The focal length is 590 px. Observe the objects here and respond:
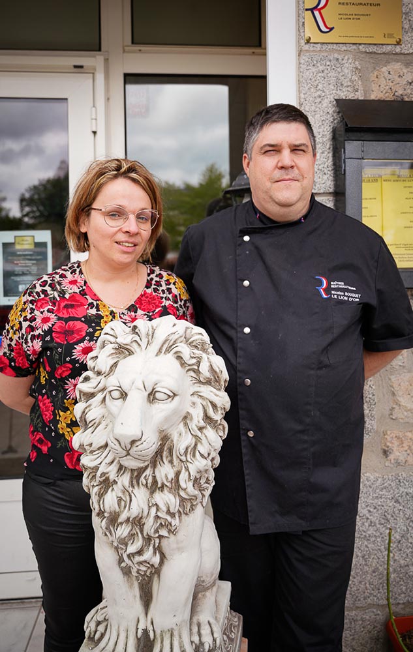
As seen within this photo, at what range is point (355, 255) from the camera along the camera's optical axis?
182cm

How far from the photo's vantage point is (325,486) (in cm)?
174

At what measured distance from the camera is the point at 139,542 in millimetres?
1280

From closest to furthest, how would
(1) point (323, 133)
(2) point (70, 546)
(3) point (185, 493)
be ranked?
1. (3) point (185, 493)
2. (2) point (70, 546)
3. (1) point (323, 133)

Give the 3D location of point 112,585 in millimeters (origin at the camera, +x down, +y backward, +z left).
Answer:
(575, -1318, 208)

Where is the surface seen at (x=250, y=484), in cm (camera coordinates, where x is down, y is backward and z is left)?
(47, -175, -13)

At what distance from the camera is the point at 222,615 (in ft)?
4.86

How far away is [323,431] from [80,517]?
734 mm

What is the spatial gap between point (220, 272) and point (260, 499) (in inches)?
27.2

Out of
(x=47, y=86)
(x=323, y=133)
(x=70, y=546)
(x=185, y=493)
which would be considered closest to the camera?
(x=185, y=493)

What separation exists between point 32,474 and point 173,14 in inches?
97.4

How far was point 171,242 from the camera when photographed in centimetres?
346

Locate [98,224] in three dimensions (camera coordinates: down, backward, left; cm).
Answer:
(-28, -164, 30)

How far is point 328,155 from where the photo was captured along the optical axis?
2301mm

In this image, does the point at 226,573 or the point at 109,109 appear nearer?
the point at 226,573

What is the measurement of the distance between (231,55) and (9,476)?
2.46 metres

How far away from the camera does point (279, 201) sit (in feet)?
5.80

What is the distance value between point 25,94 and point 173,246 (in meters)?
1.11

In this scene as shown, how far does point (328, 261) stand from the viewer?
1.80 metres

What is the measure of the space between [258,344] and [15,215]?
1848mm

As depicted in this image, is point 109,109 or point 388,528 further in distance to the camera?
point 109,109

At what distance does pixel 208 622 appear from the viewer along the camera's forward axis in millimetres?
1399

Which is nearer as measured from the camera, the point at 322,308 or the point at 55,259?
the point at 322,308
